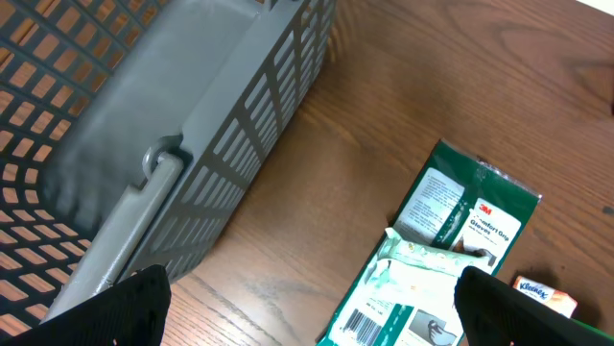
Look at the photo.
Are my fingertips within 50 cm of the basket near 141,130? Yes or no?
yes

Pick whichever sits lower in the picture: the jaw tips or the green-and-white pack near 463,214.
the jaw tips

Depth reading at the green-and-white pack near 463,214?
about 37.9 cm

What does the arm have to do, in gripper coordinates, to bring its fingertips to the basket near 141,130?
21.8 cm left, then 5.4 cm down, then 31.3 cm forward

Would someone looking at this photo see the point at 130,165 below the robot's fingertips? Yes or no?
no

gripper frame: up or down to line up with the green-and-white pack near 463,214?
down

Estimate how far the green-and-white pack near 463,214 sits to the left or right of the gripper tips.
18.8 cm right

